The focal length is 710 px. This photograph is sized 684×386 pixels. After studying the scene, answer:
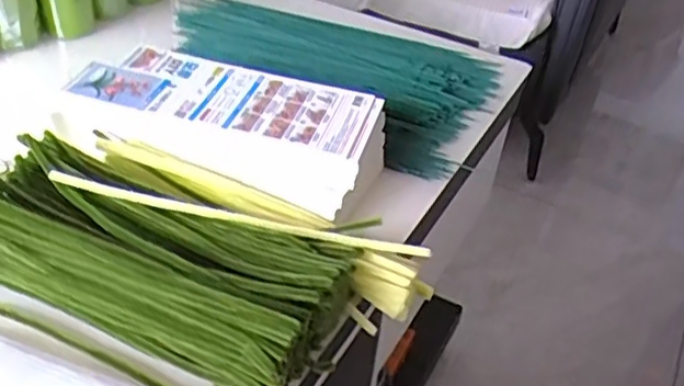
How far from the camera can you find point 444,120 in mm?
770

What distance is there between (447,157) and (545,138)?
3.300ft

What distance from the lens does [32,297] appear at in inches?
20.56

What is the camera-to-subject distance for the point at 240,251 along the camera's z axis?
533mm

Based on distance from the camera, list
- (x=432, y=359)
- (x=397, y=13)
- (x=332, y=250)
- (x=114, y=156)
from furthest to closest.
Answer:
(x=397, y=13), (x=432, y=359), (x=114, y=156), (x=332, y=250)

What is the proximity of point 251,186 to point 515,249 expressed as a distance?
882 millimetres

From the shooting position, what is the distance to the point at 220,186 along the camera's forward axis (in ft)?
2.036

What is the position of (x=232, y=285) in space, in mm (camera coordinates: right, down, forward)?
(-75, 63, 485)

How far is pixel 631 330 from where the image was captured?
128.4 centimetres

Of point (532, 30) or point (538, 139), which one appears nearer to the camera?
point (532, 30)

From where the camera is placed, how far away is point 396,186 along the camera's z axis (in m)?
0.715

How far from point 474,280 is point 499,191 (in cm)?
23.2

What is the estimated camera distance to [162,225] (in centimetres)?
54.7

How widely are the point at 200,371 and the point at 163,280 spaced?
0.216ft

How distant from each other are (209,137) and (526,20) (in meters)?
0.974

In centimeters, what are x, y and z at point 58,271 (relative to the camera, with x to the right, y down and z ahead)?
(-20.0, 5.5, 50.1)

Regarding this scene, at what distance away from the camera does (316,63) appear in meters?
0.832

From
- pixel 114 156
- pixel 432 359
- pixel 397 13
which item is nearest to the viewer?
pixel 114 156

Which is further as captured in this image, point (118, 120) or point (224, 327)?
point (118, 120)

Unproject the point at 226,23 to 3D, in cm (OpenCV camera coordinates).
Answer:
(-14.8, -21.7, 91.0)

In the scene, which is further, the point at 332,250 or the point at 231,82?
the point at 231,82

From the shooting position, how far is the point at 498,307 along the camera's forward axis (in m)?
1.341

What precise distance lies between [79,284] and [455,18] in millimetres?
1167
